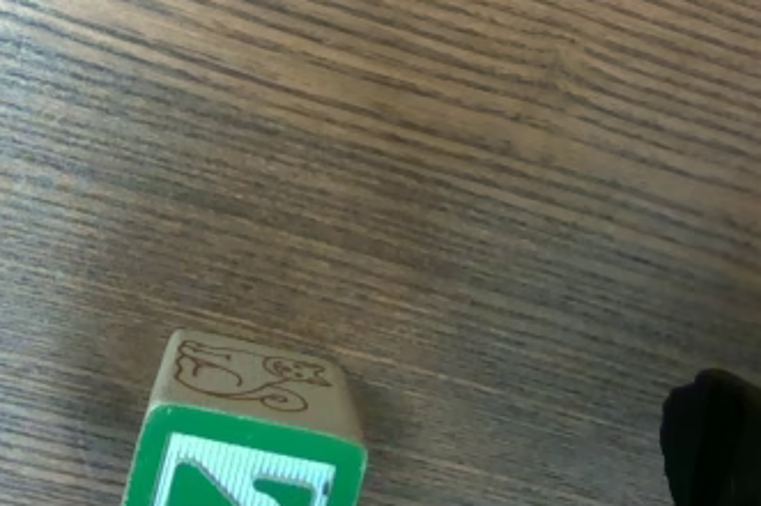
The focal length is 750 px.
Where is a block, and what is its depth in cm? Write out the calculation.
Location: (251, 454)
Edge pixels: (139, 440), (359, 489)
Apparent span = √((359 - 139)² + (489 - 440)²) = 225 px
Actual span ≈ 2.9 cm
Depth = focal length · actual span / apparent span = 750 · 2.9 / 225 = 9.7 cm
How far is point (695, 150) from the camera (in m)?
0.132
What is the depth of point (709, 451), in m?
0.090
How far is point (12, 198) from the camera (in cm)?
12.2
